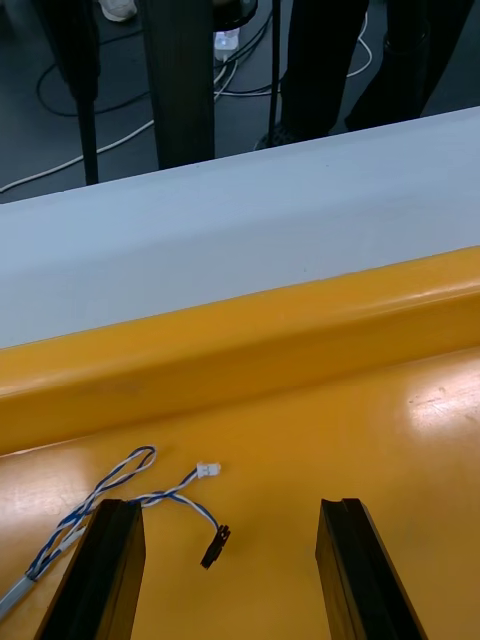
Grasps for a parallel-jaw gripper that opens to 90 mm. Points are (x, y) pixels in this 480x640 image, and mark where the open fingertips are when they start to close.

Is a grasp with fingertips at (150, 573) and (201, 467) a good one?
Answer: No

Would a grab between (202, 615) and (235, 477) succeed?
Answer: Yes

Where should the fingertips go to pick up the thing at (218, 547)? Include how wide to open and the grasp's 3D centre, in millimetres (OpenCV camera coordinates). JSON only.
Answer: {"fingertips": [[189, 519], [248, 565]], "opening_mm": 27, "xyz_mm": [-5, 84, 147]}

